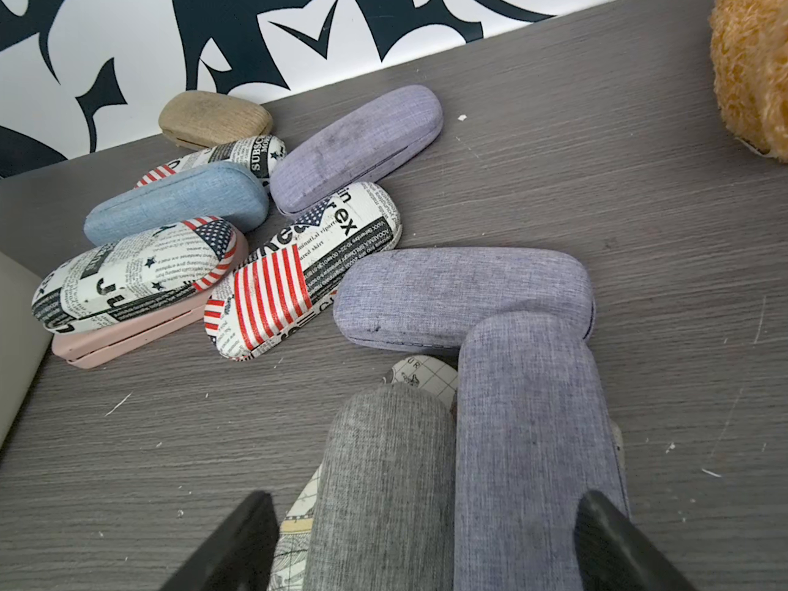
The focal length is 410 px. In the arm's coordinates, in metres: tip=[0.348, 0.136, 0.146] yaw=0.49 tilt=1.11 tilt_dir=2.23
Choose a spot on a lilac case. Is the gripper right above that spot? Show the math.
Lilac case: at (527, 477)
Spot straight below the gripper: (490, 535)
Error right in the image: about 0.014 m
Error up in the image: about 0.018 m
Image right, in the arm's axes = (cos(yaw), sin(yaw)) = (cos(0.49), sin(0.49)) = (0.882, 0.471)
Image up, in the arm's axes = (-sin(yaw), cos(yaw)) = (-0.471, 0.882)
Move = error right * image right + error up * image up = 0.014 * (0.882, 0.471) + 0.018 * (-0.471, 0.882) = (0.004, 0.022) m
Target = tip + move = (0.348, 0.136) + (0.004, 0.022) = (0.352, 0.158) m
Length of the move = sqrt(0.004^2 + 0.022^2) = 0.022 m
Lined up (within 0.02 m)? 0.022 >= 0.02, so no
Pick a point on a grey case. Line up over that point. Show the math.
Grey case: at (380, 516)
Spot straight below the gripper: (490, 535)
Error right in the image: about -0.042 m
Error up in the image: about 0.006 m
Image right, in the arm's axes = (cos(yaw), sin(yaw)) = (cos(0.49), sin(0.49)) = (0.882, 0.471)
Image up, in the arm's axes = (-sin(yaw), cos(yaw)) = (-0.471, 0.882)
Move = error right * image right + error up * image up = -0.042 * (0.882, 0.471) + 0.006 * (-0.471, 0.882) = (-0.040, -0.014) m
Target = tip + move = (0.348, 0.136) + (-0.040, -0.014) = (0.308, 0.122) m
Length of the move = sqrt((-0.040)^2 + (-0.014)^2) = 0.042 m
Lined up already (within 0.02 m)? 0.042 >= 0.02, so no
